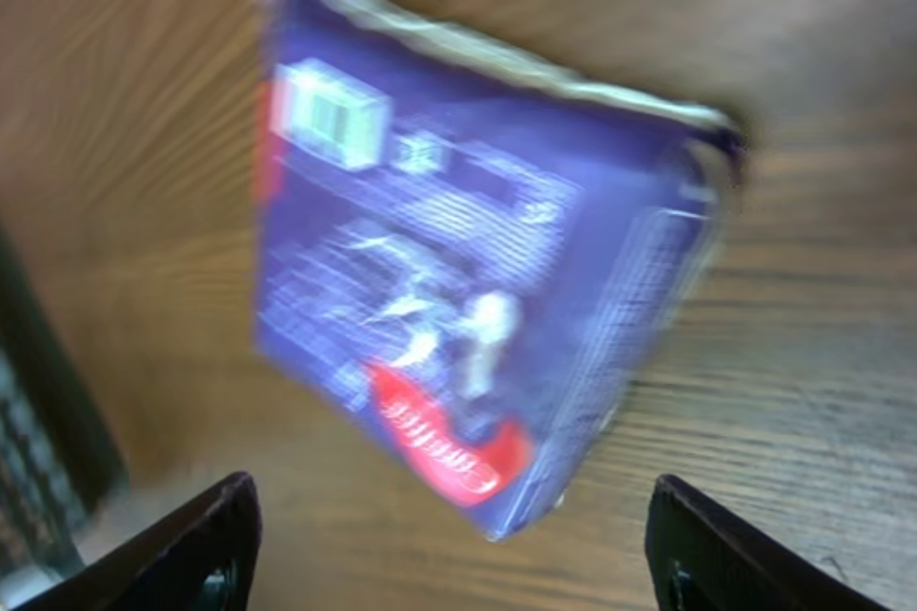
<question>Forward gap along the gripper's axis between gripper tips and the package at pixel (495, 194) (mm)? Roughly is fine. Format: JSON</question>
<answer>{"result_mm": 50}</answer>
<question>left/right + up/down from the tool axis to the package
(in mm) Roughly is fine. Format: JSON Use signs: + is right and down.</question>
<answer>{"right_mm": 10, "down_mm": -42}</answer>
<question>Is the barcode further left than the gripper is? Format: JSON</question>
<answer>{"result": true}</answer>
<question>up or down in the cam view to aim at the barcode
Format: JSON</question>
<answer>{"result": "up"}</answer>
<question>Need depth of the barcode from the camera. (in mm) Roughly is fine. Format: JSON</question>
<answer>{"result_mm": 142}</answer>
